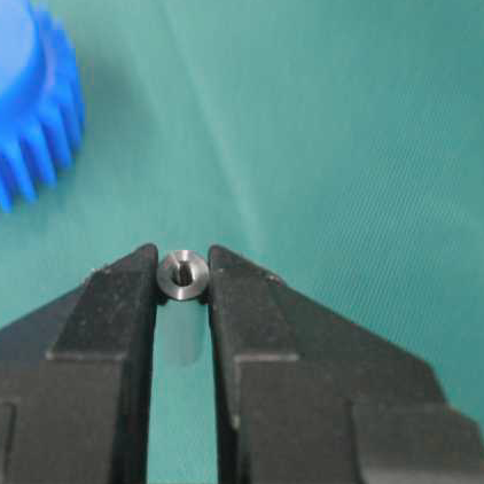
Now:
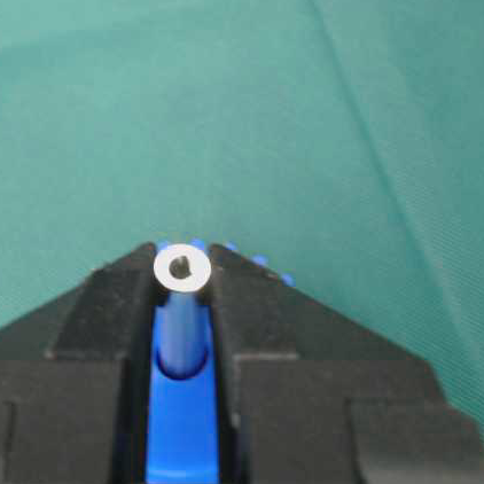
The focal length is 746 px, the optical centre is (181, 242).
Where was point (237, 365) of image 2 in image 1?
on the gripper
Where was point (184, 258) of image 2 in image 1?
moved
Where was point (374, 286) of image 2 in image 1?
[129, 46]
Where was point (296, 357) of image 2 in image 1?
on the gripper
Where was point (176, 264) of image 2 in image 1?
moved
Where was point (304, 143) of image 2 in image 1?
out of view
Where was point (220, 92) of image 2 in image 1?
out of view
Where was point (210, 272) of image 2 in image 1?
moved
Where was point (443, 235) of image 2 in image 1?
[186, 12]
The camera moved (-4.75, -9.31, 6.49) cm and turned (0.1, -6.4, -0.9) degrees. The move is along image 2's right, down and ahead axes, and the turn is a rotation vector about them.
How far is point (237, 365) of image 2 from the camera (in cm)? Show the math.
In image 1: it moves with the camera, so can't triangulate
Depth by eye ≈ 10.0 cm
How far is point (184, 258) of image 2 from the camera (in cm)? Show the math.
In image 1: it moved, so can't triangulate
Depth by eye ≈ 13.9 cm
